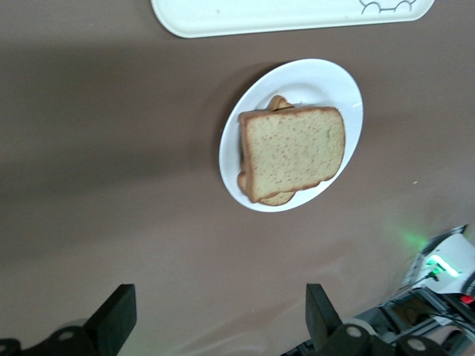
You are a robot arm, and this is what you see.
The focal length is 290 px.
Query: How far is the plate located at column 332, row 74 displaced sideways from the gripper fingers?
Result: 12.6cm to the right
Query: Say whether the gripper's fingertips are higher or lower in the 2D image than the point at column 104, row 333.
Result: higher
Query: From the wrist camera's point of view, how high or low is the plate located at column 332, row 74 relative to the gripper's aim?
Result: 17.9cm up
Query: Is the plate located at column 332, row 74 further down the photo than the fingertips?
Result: nope
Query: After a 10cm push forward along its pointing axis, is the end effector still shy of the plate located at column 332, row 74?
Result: yep
